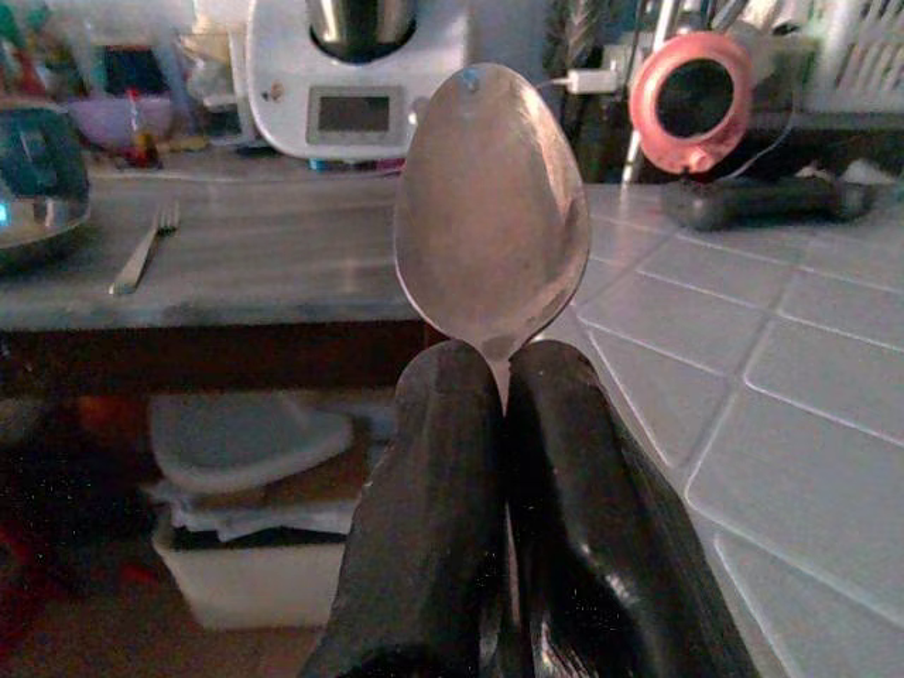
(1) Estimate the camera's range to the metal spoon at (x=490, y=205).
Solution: Close to 12.1 centimetres.
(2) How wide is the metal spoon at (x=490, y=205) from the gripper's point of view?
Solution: Best guess: 4.6 centimetres.
